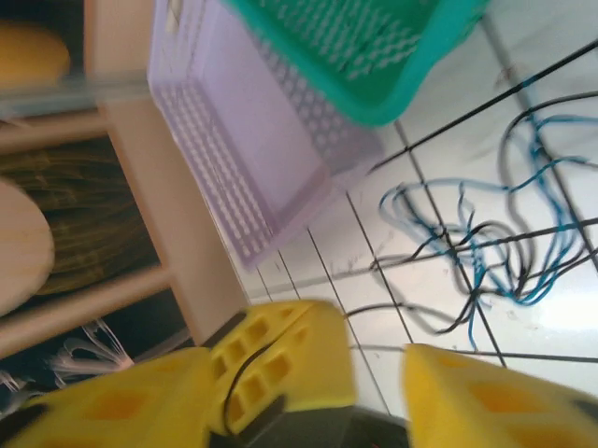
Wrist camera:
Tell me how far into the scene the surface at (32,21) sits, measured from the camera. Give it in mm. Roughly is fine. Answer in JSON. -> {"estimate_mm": 569}
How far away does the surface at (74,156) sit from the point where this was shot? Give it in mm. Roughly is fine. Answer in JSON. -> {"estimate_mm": 737}
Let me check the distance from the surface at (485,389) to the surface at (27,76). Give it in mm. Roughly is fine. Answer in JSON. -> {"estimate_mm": 868}
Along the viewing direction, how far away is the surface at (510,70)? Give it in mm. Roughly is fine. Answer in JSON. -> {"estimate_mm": 246}
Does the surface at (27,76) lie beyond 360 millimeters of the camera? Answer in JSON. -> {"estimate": true}
